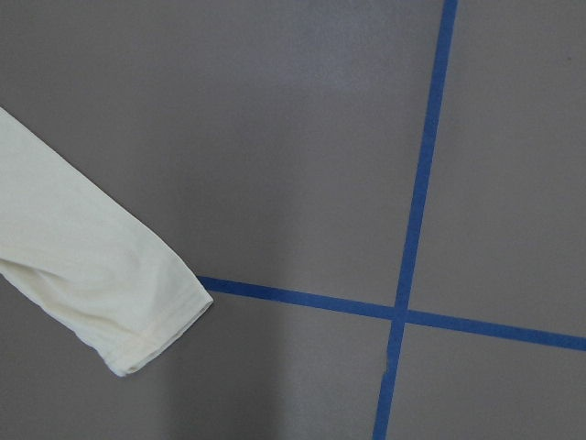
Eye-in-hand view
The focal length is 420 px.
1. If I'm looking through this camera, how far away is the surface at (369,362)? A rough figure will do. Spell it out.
thirty-two centimetres
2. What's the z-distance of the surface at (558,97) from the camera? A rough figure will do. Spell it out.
thirty-one centimetres
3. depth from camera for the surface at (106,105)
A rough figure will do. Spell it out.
thirty-two centimetres
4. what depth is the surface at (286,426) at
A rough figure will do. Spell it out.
thirty-two centimetres
